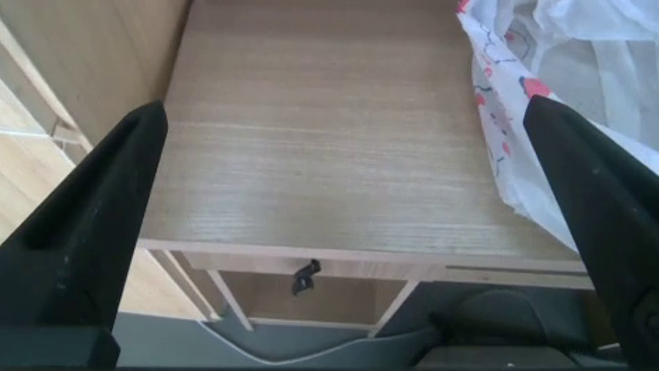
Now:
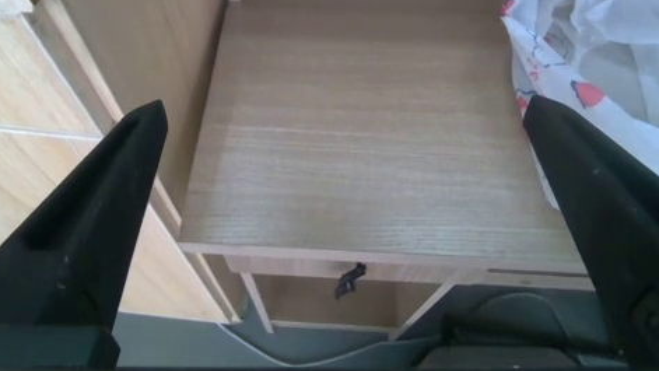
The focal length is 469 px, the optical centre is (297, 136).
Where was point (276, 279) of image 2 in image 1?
[248, 276]
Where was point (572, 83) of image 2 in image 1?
[521, 79]
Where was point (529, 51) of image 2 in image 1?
[482, 47]
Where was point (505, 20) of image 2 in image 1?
[460, 16]
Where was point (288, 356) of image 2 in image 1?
[269, 353]
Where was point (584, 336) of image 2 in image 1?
[563, 334]
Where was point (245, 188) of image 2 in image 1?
[199, 184]
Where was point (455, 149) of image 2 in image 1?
[411, 145]
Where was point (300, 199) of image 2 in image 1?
[253, 195]
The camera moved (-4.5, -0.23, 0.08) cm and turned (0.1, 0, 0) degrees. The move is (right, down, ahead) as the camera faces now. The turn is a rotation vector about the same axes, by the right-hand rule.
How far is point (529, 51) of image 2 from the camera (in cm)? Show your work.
Same point in image 1: (482, 47)
Lens distortion: small
Without the rotation = (482, 47) rotated by (-0.1, 0, 0) degrees = (482, 48)
Shift in x = 482 - 529 = -47 px
Pixels from centre = 482 - 297 = 185 px
Depth = (focal length × move right - pixels from centre × move ahead) / shift = (469 × (-4.5) - 185 × 0.08) / (-47) = (-2110.5 - 14.8) / (-47) = -2125.3 / (-47) = 45.2 cm
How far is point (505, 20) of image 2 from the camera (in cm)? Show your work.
Same point in image 1: (460, 16)
Lens distortion: small
Without the rotation = (460, 16) rotated by (-0.1, 0, 0) degrees = (460, 17)
Shift in x = 460 - 505 = -45 px
Pixels from centre = 460 - 297 = 163 px
Depth = (focal length × move right - pixels from centre × move ahead) / shift = (469 × (-4.5) - 163 × 0.08) / (-45) = (-2110.5 - 13.04) / (-45) = -2123.54 / (-45) = 47.2 cm
